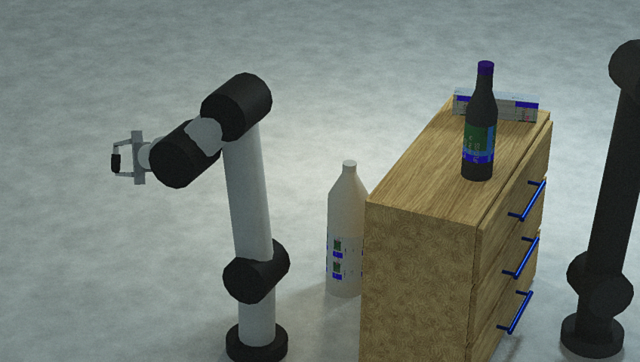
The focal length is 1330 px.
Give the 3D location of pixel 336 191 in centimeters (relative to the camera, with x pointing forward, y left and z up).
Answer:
(277.8, -3.6, -2.3)

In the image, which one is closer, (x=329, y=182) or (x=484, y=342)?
(x=484, y=342)

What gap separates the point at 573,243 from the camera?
3.096 m

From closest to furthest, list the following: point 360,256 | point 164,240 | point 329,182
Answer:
point 360,256 < point 164,240 < point 329,182

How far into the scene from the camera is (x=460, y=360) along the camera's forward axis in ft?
8.250

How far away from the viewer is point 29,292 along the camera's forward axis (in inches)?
113.37

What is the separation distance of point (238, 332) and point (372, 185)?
2.453ft

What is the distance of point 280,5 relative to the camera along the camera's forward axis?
4.365 m

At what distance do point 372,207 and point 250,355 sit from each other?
43.3 centimetres

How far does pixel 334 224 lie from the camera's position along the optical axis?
280.3cm

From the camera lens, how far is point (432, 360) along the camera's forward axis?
100.07 inches

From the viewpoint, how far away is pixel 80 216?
10.383 ft

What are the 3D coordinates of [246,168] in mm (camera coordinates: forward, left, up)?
(2479, 138, 23)

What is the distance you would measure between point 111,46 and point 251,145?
1.698 m

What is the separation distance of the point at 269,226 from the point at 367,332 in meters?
0.281

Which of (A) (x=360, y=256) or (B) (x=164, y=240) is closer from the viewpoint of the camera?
(A) (x=360, y=256)

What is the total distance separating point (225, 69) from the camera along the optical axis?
3918 mm
